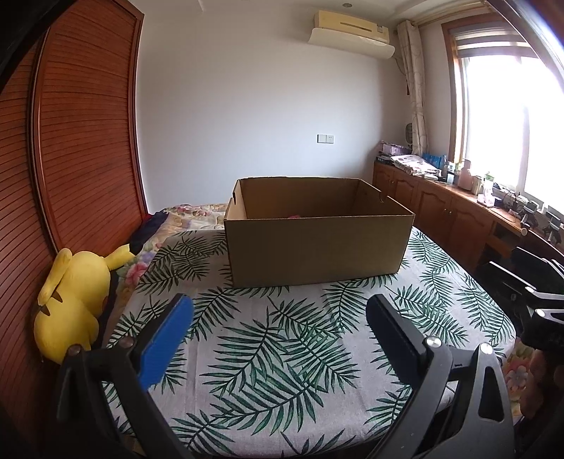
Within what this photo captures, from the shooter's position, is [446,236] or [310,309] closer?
[310,309]

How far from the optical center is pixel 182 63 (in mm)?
1455

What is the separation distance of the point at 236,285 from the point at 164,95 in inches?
86.34

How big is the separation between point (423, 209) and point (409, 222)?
150.4 centimetres

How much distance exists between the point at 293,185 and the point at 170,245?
0.323 meters

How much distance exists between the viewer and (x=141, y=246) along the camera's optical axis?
641mm

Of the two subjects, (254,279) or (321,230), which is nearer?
(321,230)

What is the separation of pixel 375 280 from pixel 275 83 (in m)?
2.037

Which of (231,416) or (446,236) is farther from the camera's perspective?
(446,236)

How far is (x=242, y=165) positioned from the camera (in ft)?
6.732

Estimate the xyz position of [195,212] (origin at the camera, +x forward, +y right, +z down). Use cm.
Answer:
(126.0, -52.0, -13.3)

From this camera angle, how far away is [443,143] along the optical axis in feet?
4.784

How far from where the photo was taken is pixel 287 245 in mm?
310

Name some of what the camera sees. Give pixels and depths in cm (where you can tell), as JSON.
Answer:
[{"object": "yellow plush toy", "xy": [71, 303]}, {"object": "open cardboard box", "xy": [317, 243], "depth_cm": 31.3}, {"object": "pink snack packet", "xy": [294, 216]}, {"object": "palm-leaf cloth", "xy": [267, 346], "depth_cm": 24.7}, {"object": "wooden slatted wardrobe", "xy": [71, 159]}]

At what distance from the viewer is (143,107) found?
1594 millimetres

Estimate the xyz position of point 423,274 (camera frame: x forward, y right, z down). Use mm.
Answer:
(364, 288, 81)

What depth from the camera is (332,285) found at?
0.354 metres

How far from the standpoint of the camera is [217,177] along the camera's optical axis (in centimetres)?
207.4
